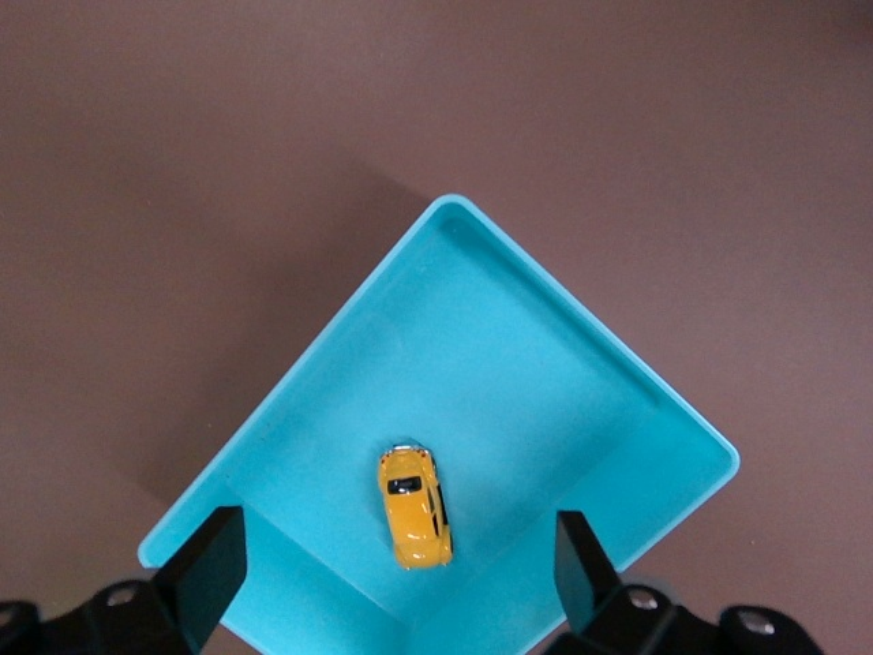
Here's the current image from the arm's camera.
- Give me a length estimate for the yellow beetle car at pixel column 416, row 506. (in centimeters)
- Around 9.7 cm.
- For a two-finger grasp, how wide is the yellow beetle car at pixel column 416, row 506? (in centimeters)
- Around 4.3 cm.
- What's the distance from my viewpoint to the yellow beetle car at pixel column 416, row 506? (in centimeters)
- Around 39.2 cm.
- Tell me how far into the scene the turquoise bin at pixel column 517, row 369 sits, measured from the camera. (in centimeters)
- Around 39.5 cm.
